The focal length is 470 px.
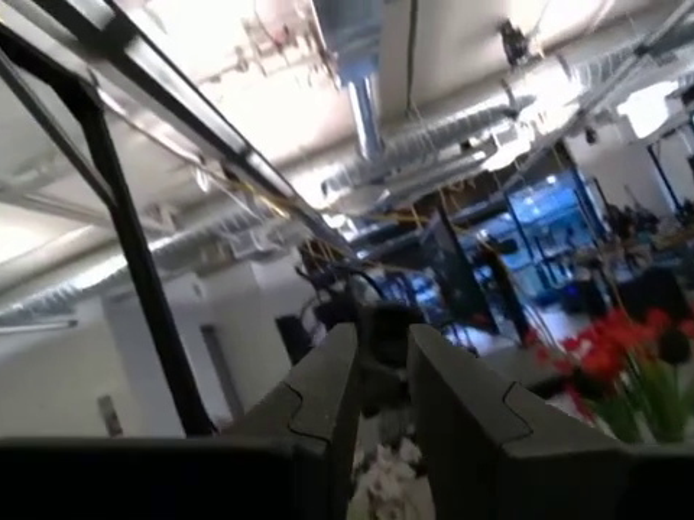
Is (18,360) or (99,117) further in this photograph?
(18,360)

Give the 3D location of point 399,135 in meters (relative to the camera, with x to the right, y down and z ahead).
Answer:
(0.548, -1.307, 4.948)

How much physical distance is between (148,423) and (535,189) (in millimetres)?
5339

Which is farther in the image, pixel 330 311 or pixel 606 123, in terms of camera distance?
pixel 606 123

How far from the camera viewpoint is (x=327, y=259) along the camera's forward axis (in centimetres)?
622.9

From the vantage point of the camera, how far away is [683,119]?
5.215 meters

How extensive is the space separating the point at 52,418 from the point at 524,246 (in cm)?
571.2

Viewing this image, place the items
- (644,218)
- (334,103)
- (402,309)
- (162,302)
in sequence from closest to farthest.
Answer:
(402,309), (162,302), (334,103), (644,218)

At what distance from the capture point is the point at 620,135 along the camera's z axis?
5.438 m

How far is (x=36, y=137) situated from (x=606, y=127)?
5.681m

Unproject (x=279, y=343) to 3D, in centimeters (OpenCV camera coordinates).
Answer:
(-86.3, 106.2, 602.3)

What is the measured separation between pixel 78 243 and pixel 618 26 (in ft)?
19.032

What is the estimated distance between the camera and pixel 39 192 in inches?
137.35

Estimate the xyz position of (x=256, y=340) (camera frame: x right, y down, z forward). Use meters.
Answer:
(-1.151, 1.018, 5.978)

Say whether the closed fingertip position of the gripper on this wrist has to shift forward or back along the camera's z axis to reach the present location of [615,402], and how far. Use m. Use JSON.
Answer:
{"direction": "forward", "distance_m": 0.465}

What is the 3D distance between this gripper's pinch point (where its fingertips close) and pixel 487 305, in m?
1.201

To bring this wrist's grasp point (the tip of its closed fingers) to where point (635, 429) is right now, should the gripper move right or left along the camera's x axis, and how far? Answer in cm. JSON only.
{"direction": "right", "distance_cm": 34.8}

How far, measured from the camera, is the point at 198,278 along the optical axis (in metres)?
5.986

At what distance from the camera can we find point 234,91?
3277mm

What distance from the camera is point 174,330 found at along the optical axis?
797 millimetres

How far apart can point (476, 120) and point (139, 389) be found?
4.906m

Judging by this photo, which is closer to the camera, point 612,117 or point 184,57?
point 184,57

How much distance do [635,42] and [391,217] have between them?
3.089 m

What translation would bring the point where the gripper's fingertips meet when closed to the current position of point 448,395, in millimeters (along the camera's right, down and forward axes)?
(8, 4, -29)

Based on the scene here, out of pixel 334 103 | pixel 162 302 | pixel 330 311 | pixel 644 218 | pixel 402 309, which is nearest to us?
pixel 402 309

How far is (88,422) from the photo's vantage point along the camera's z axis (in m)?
5.253

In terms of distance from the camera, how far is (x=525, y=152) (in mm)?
5815
